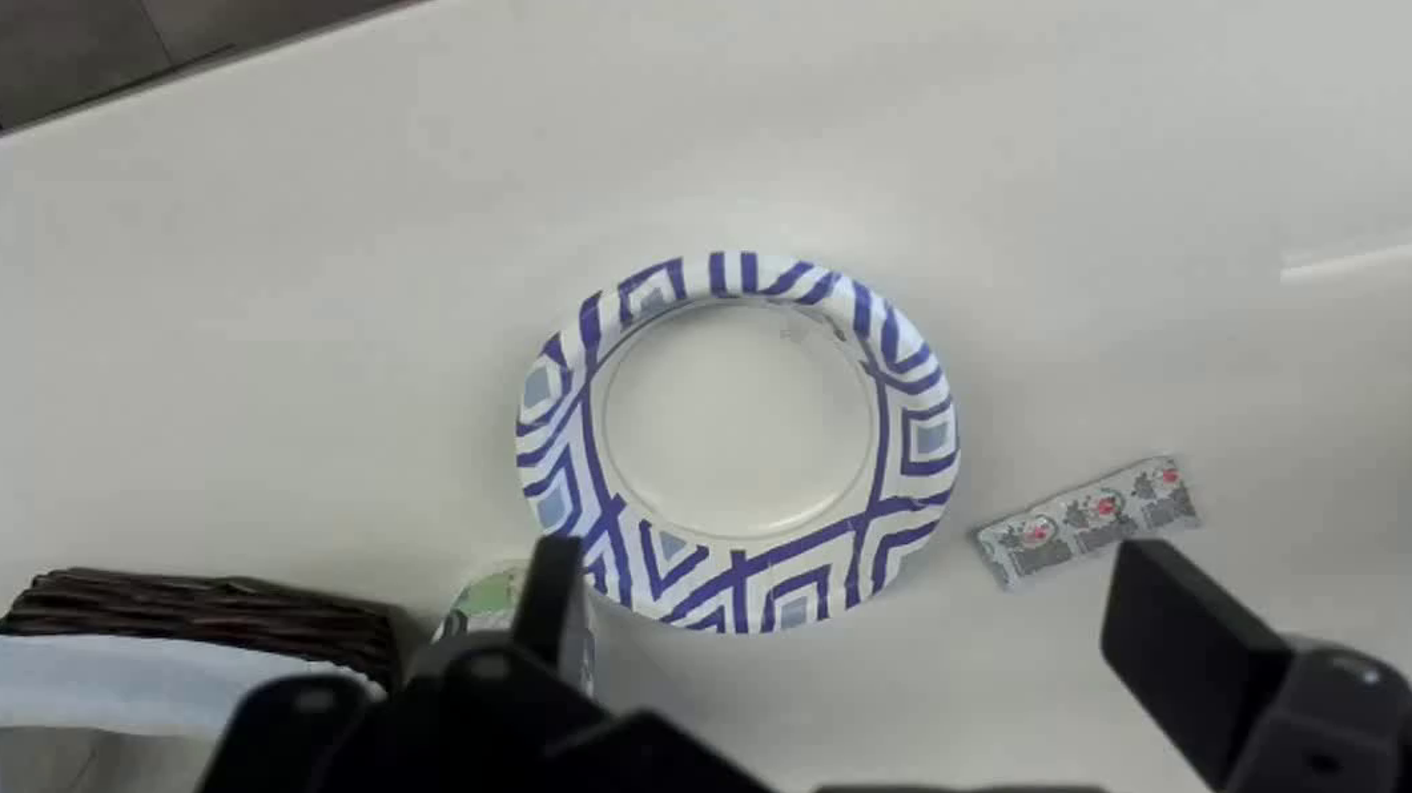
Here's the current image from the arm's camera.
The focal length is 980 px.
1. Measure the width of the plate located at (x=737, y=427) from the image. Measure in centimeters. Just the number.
14.7
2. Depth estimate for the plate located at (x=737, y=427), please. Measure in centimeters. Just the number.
36.0
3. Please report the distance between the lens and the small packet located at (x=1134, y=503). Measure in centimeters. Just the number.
36.0
